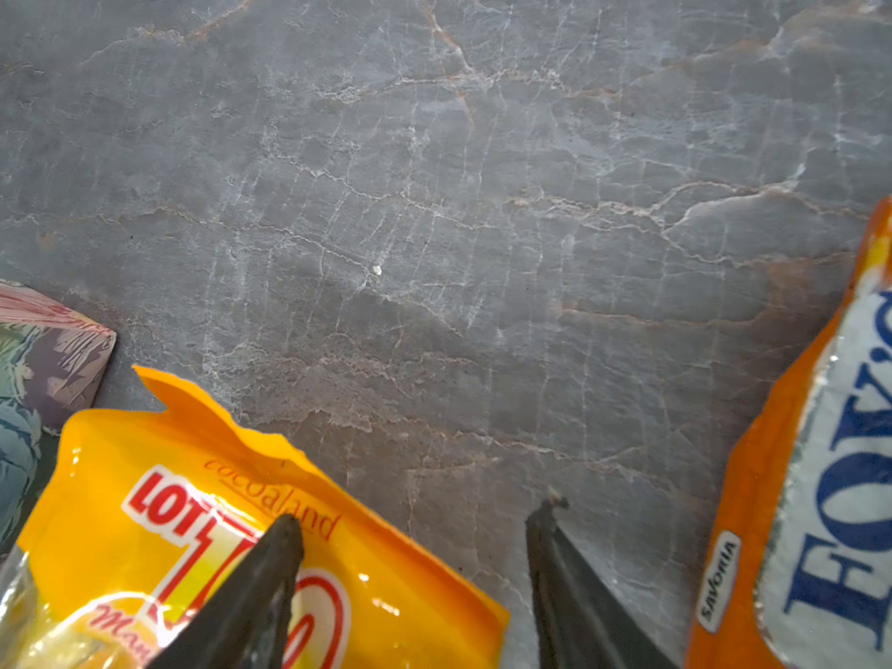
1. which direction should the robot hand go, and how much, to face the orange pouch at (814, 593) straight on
right by 9.4 centimeters / down by 0.4 centimeters
